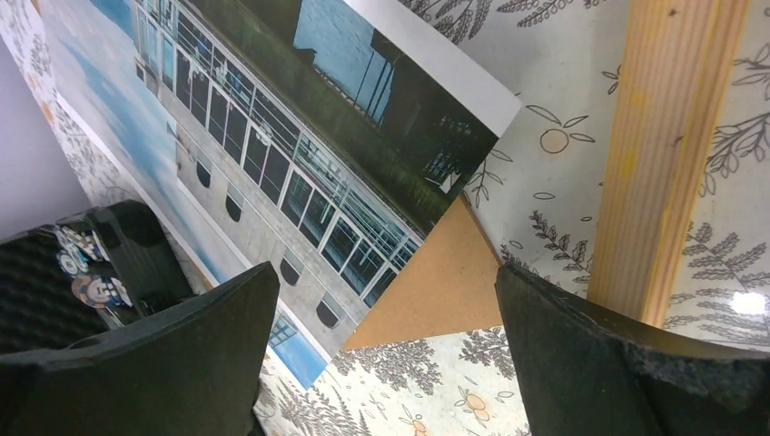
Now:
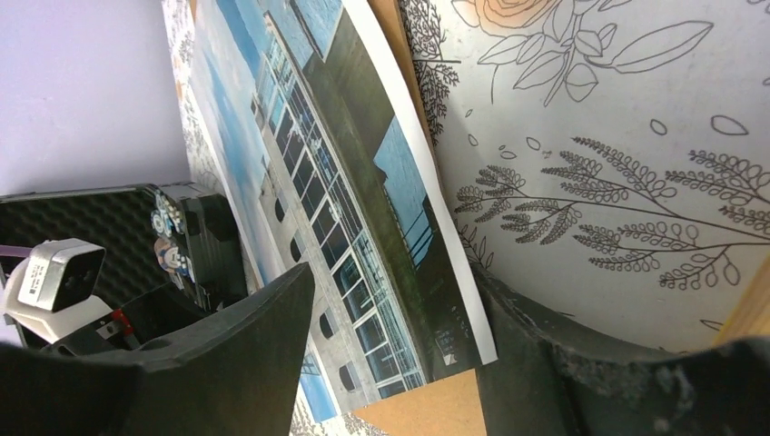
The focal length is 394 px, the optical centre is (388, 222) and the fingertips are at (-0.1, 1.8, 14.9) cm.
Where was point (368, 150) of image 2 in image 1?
[284, 36]
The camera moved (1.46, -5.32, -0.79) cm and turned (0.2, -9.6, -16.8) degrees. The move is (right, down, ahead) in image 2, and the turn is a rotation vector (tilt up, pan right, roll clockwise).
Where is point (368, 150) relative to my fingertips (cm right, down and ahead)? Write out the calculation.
Same point in image 1: (284, 36)
Lens distortion: small
With the camera's turn undone = (284, 36) rotated by (-0.2, 9.6, 16.8) degrees = (408, 29)
Parallax in y = 29 − 150 = -121 px
Pixels from centre = 29 − 222 = -193 px
Depth = (focal length × move down − pixels from centre × move ahead) ÷ parallax = (394 × (-5.32) − (-193) × (-0.79)) ÷ (-121) = (-2096.08 − 152.47) ÷ (-121) = -2248.55 ÷ (-121) = 18.6 cm
Right of the camera = (x − centre x) × depth ÷ focal length = (368 − 388) × 18.6 ÷ 394 = -0.9 cm
Down from the camera = (y − centre y) × depth ÷ focal length = (150 − 222) × 18.6 ÷ 394 = -3.4 cm
Offset = (right, down, depth) − fingertips = (-0.9, -3.4, 18.6) − (-0.1, 1.8, 14.9) = (-0.8, -5.2, 3.7) cm
Is that point where the fingertips would close? no
